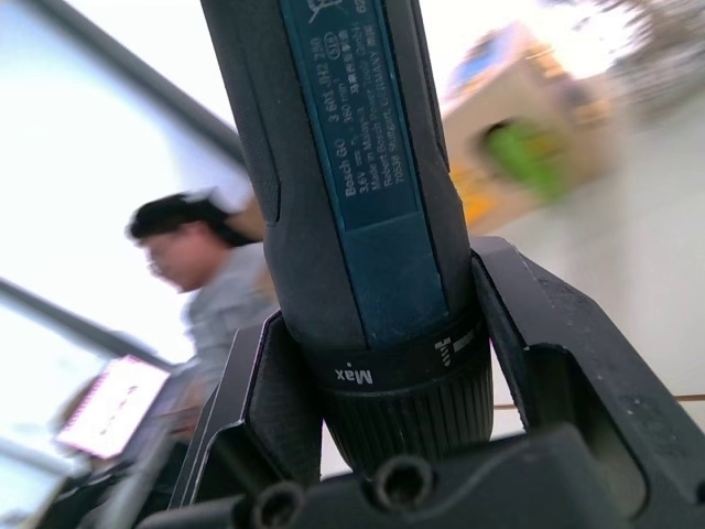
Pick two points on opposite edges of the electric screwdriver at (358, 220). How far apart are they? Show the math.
Real size ≈ 3.2 cm
Opposite edges: (264, 241), (458, 200)
Size in pixels = √((458 − 264)² + (241 − 200)²) = 198 px
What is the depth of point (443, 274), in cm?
6.9
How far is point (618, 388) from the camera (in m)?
0.053
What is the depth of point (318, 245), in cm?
6.6
